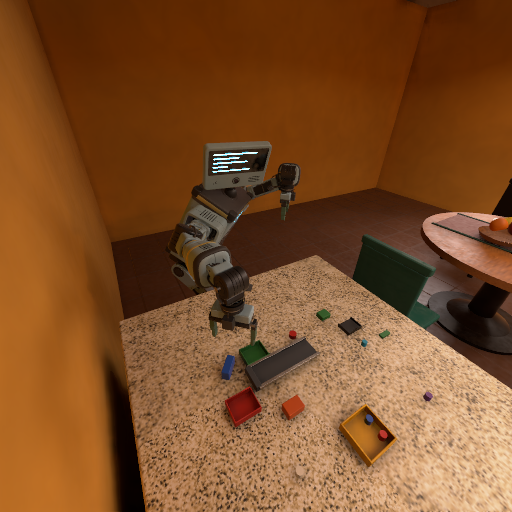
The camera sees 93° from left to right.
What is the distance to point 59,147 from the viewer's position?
1.418 metres

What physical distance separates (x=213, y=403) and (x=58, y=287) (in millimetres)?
574

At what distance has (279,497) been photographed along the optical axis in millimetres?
583

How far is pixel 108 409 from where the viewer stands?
0.831 m

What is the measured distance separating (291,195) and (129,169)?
251.8 cm

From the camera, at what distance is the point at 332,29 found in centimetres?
334.4

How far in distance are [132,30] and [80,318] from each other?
292.6 cm

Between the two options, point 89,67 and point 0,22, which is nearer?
point 0,22

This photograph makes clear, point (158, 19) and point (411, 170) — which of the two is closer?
point (158, 19)

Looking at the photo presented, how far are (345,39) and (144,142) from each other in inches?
127.07

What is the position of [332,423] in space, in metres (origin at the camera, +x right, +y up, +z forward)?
(0.227, -0.497, 0.720)

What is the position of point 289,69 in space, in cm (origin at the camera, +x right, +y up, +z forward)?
(45.6, 254.0, 330.7)

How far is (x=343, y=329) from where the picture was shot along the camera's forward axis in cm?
100.4

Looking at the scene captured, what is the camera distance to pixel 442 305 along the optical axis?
2.266 meters

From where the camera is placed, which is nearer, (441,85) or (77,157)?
(77,157)

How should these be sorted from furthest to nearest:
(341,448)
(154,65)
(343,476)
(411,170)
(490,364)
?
(411,170)
(154,65)
(490,364)
(341,448)
(343,476)

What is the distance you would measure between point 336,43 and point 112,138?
10.937 ft

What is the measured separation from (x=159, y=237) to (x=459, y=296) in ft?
11.553

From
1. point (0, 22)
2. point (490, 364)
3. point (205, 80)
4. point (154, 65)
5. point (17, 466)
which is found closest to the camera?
point (17, 466)

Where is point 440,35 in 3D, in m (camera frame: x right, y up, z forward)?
(2.977, 3.558, 3.918)

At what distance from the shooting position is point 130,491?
0.802m

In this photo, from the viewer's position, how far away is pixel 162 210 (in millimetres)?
3345

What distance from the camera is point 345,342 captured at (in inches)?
37.96
